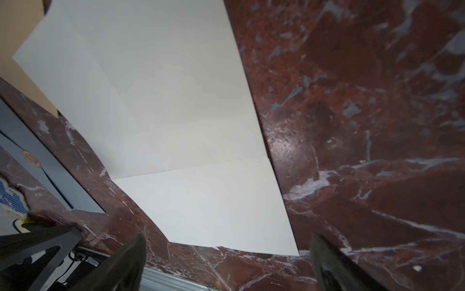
**Hey, is the paper @ (138, 69) within 2 in of your fingertips right now? (Y/N)**
N

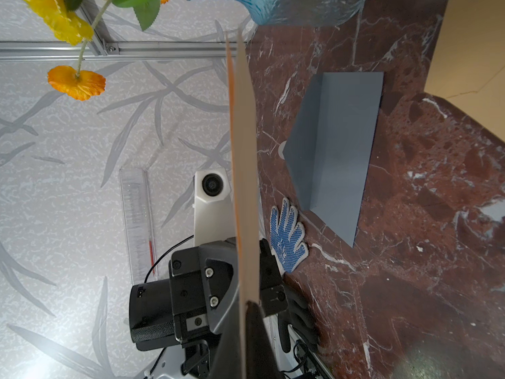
**Hey, is the envelope @ (503, 67) within 6.5 in of your fingertips right now? (Y/N)**
N

